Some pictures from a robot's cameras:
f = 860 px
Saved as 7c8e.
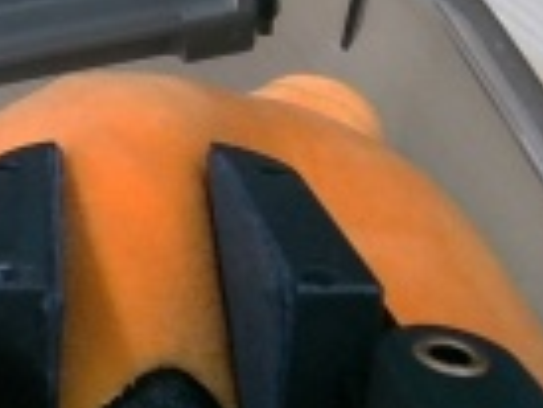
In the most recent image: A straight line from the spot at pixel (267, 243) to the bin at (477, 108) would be 10 centimeters long.
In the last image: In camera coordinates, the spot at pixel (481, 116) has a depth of 17 centimeters.
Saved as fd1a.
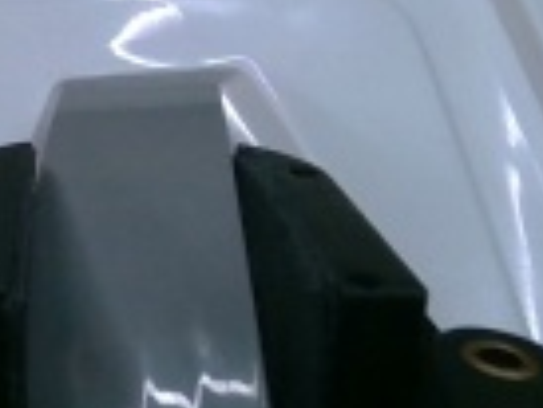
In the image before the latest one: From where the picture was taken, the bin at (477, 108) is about 17 centimeters away.
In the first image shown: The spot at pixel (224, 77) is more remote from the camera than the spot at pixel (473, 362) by 13 centimeters.
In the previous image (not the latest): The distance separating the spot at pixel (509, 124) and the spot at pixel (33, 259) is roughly 11 centimeters.
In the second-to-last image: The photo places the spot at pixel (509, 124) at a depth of 17 centimeters.
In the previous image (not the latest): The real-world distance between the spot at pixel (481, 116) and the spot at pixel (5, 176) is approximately 11 centimeters.
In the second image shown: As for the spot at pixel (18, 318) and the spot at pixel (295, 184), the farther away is the spot at pixel (295, 184).
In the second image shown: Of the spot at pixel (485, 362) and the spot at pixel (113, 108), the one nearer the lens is the spot at pixel (485, 362).
